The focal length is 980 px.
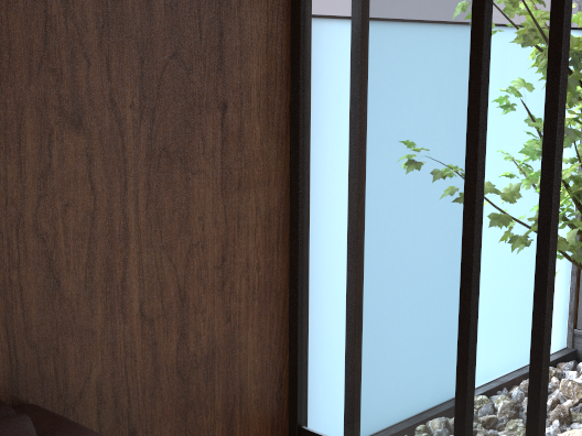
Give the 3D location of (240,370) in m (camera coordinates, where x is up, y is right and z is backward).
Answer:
(-0.51, -0.17, -3.30)

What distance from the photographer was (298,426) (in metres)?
3.47

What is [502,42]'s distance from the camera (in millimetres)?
2745

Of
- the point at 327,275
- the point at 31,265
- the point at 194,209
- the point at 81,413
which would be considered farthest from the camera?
the point at 327,275

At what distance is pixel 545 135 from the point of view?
2.66 metres

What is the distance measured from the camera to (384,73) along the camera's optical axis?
301cm

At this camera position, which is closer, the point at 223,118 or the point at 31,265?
the point at 31,265

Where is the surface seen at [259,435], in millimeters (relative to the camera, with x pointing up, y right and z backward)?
(-755, -107, -3410)

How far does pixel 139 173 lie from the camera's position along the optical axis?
2.91 metres

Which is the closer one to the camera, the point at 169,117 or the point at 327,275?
the point at 169,117

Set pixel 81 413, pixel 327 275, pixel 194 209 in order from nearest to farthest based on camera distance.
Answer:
pixel 81 413
pixel 194 209
pixel 327 275

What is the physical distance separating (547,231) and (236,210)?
1025mm

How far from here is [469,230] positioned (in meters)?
2.83

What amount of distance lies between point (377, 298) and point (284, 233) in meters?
0.42

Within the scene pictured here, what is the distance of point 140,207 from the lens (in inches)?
115

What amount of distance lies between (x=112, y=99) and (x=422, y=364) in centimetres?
123

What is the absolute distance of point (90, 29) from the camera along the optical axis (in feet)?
8.97

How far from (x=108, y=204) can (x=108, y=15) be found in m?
0.52

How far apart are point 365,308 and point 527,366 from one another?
601mm

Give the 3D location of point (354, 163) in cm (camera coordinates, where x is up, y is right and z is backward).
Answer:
(18, 20, -314)

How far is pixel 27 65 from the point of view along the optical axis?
103 inches

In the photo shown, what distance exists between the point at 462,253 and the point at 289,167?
2.46 ft

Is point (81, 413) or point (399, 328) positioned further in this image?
point (399, 328)
